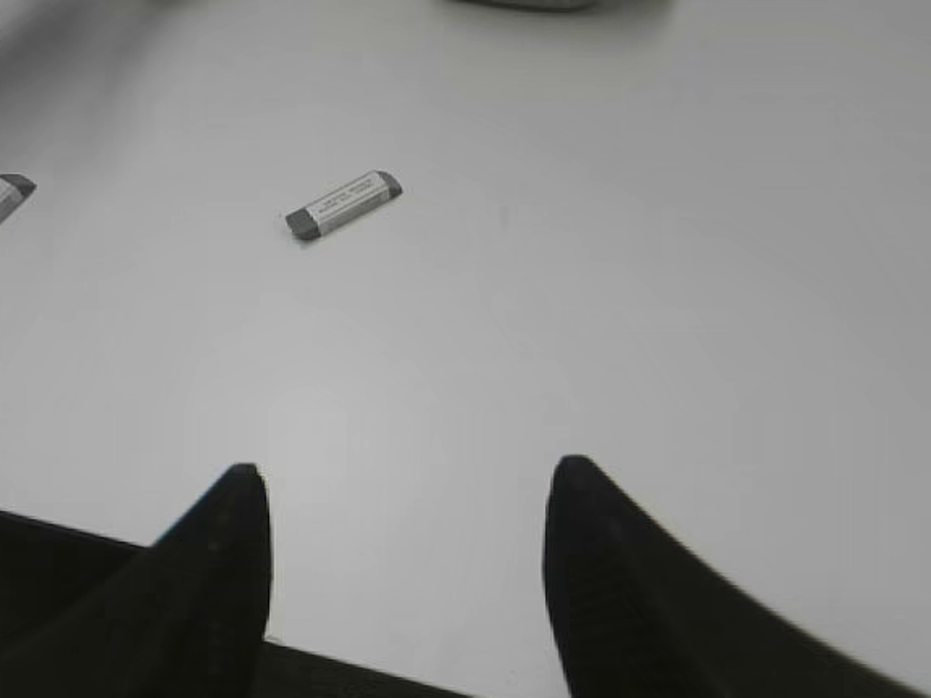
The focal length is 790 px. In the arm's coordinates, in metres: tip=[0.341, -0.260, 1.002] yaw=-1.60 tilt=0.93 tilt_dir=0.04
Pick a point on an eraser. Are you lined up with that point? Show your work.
Eraser: at (373, 189)
Where the gripper would land if lowered straight down: (447, 685)
Offset right in the image: about -0.031 m
Offset up in the image: about 0.241 m
Image right, in the arm's axes = (cos(yaw), sin(yaw)) = (cos(-1.60), sin(-1.60)) = (-0.029, -1.000)
Image up, in the arm's axes = (-sin(yaw), cos(yaw)) = (1.000, -0.029)
Move = offset right * image right + offset up * image up = -0.031 * (-0.029, -1.000) + 0.241 * (1.000, -0.029) = (0.242, 0.024) m
Goal = tip + move = (0.341, -0.260) + (0.242, 0.024) = (0.583, -0.236) m
Distance to move = sqrt(0.242^2 + 0.024^2) = 0.243 m
Lined up (within 0.02 m)? 0.243 >= 0.02, so no
